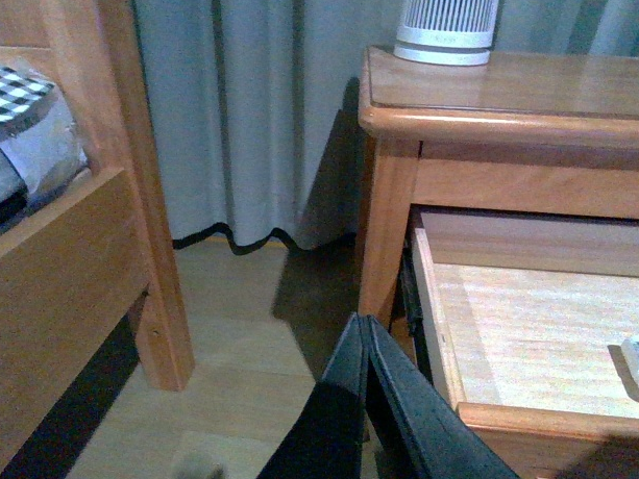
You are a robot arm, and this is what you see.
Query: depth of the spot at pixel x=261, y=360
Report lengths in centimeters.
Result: 72.4
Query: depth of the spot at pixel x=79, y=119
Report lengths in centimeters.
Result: 43.5
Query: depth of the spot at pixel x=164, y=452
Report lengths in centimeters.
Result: 58.0
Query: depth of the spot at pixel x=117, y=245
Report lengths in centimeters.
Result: 46.5
